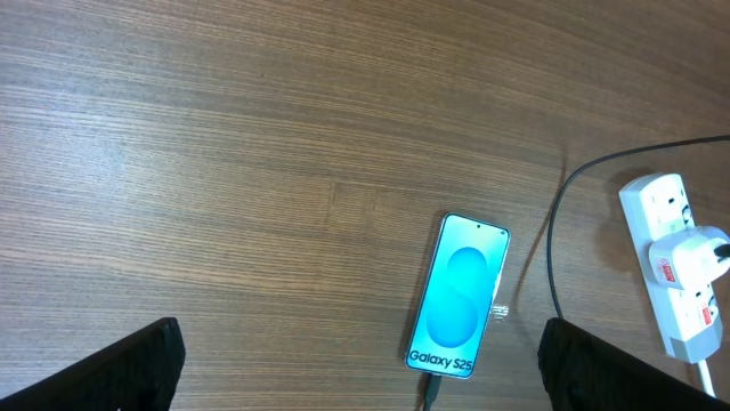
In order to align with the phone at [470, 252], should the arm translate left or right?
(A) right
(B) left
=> A
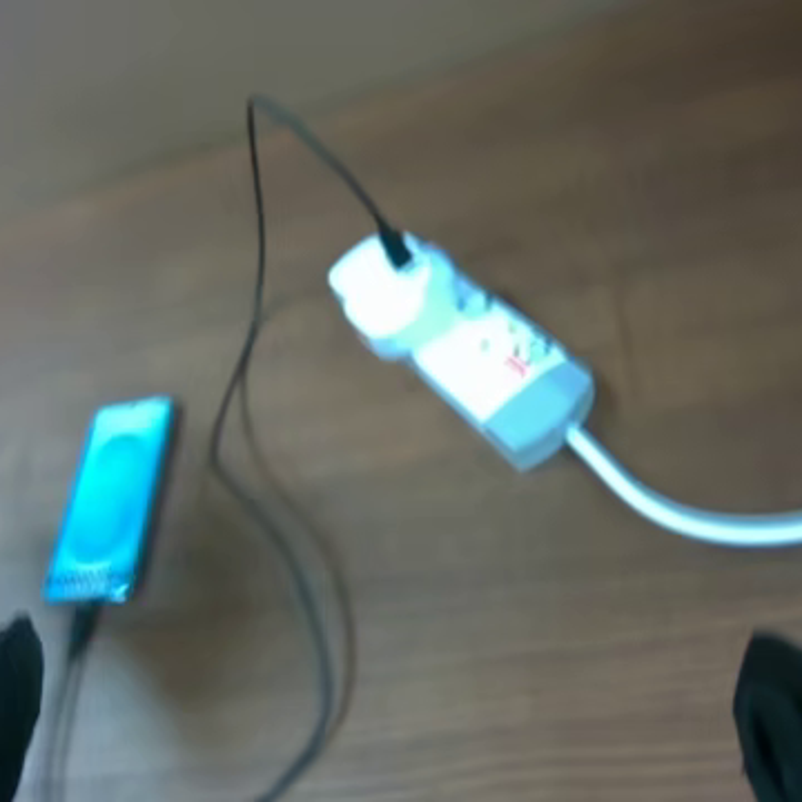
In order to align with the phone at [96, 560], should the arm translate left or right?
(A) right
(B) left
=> B
